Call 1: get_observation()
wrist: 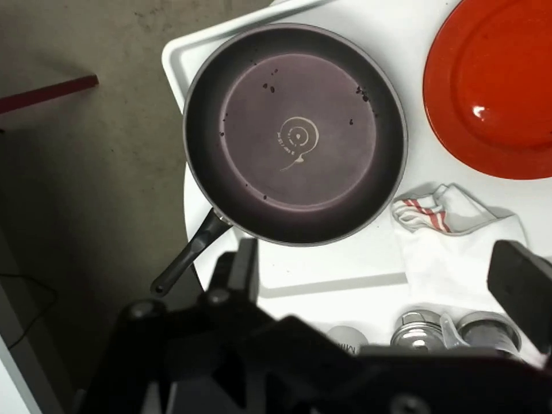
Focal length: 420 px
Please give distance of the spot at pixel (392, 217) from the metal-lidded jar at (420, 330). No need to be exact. About 21 cm
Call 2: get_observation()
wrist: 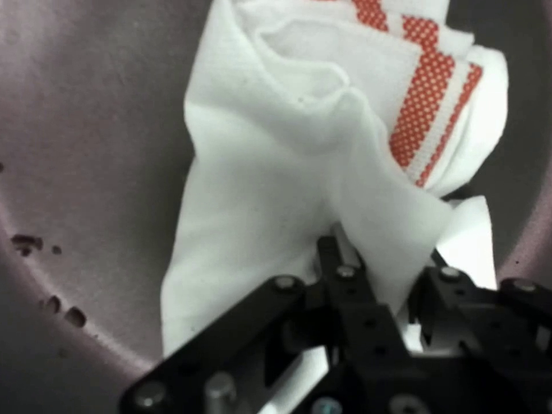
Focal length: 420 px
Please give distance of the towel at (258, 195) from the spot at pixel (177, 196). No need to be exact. About 4 cm
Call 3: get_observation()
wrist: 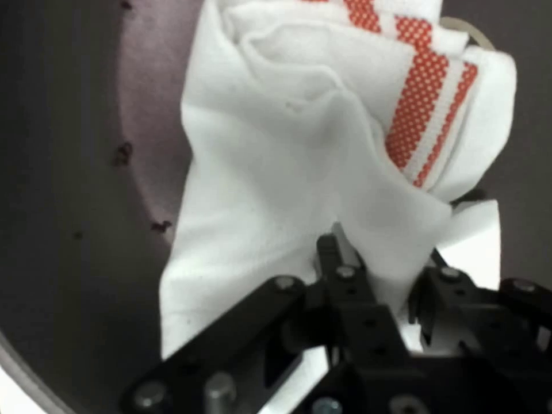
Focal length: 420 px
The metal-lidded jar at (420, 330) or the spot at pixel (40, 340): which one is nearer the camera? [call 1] The metal-lidded jar at (420, 330)
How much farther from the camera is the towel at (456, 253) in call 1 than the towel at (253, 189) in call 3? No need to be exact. 46 cm
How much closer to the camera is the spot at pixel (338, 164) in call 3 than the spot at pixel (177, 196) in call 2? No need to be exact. 3 cm
